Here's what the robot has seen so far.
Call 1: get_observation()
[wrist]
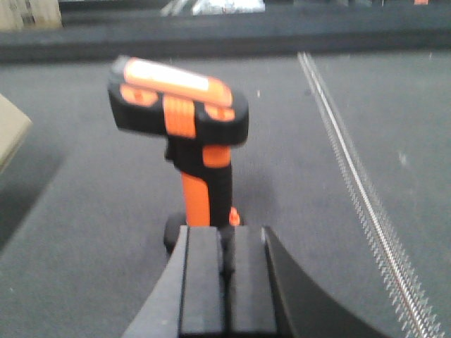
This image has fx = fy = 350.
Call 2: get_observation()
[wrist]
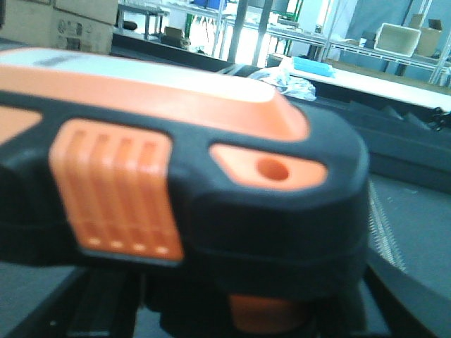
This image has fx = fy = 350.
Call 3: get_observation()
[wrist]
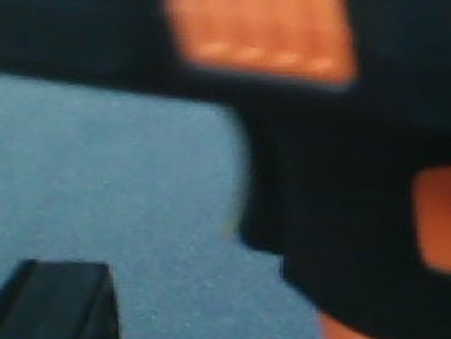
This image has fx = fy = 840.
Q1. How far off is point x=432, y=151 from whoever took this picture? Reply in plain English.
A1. 4.5 inches or so.

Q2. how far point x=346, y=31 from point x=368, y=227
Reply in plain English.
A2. Straight line: 1.3 inches.

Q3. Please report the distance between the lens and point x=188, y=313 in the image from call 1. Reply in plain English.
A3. Close to 3.1 inches.

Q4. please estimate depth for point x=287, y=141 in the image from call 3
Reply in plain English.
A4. 4.2 inches.

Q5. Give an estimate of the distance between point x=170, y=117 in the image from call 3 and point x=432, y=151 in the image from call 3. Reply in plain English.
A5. 15.3 inches or so.

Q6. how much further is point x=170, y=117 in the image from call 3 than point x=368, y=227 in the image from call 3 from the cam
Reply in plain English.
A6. It's 14.7 inches farther away.

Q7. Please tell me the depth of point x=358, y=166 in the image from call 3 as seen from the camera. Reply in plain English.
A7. 4.7 inches from the camera.

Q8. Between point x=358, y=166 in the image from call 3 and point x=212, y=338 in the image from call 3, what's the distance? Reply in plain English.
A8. Roughly 7.6 inches in a straight line.

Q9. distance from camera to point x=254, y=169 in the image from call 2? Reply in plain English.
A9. I'd estimate 2.4 inches.

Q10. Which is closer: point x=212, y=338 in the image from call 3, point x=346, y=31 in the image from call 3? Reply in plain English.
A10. Point x=346, y=31 in the image from call 3.

